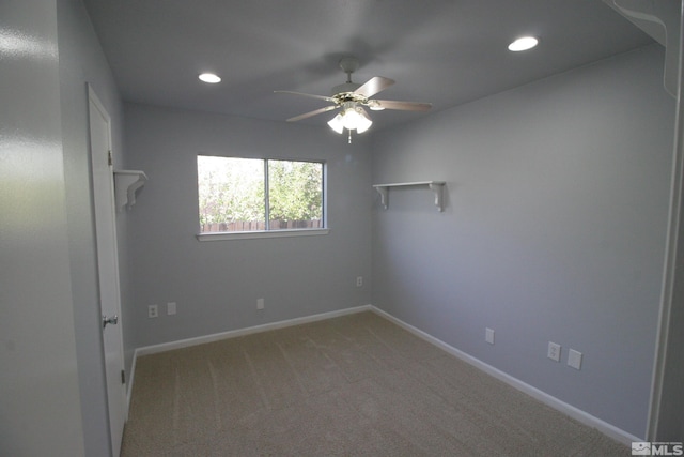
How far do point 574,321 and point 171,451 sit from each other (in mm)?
2795

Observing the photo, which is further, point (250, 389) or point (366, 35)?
point (250, 389)

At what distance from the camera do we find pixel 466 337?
10.1 feet

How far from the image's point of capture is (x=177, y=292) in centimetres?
326

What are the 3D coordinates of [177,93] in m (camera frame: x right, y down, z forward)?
(-1.39, -1.14, 2.69)

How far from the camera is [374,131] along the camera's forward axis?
4.09 meters

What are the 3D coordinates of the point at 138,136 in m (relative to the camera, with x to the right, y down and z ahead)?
(-1.92, -0.87, 3.00)

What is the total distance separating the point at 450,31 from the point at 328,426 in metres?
2.54

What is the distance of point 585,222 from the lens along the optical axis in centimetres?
217

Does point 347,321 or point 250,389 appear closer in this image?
point 250,389

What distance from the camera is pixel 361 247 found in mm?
4312

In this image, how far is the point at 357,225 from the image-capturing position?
4.25 metres

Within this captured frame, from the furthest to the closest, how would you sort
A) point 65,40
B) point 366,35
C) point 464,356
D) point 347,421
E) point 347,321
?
1. point 347,321
2. point 464,356
3. point 347,421
4. point 366,35
5. point 65,40

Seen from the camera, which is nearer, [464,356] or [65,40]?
[65,40]

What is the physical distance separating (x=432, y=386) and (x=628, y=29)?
8.68 ft

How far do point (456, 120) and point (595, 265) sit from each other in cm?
168

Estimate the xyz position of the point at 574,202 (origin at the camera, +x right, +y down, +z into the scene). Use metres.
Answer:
(1.62, -0.18, 2.21)

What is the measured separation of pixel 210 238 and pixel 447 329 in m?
2.64

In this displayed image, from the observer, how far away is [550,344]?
239 cm

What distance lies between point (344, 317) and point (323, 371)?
1324mm

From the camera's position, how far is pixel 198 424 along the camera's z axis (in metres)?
2.18

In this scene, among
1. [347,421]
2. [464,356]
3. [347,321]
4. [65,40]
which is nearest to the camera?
[65,40]

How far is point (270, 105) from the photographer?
3.01 metres
